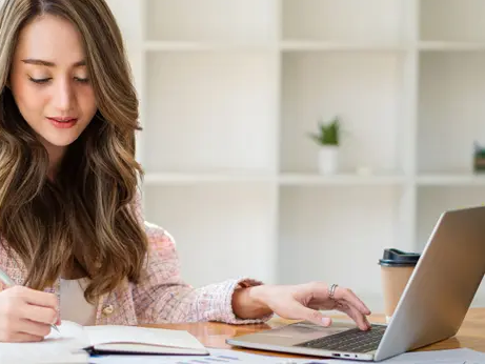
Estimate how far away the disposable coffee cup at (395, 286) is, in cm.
224.4
